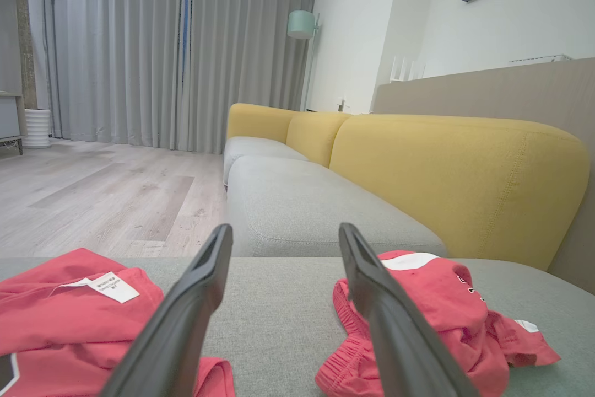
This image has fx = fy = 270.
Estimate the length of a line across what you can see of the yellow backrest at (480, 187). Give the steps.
Real span ~ 109.2 cm
Endpoints: (329, 165), (580, 202)
Span in pixels = sqrt((580 - 329)**2 + (202 - 165)**2) = 254 px
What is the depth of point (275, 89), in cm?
340.5
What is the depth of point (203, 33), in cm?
304.7
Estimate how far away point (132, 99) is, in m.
3.124
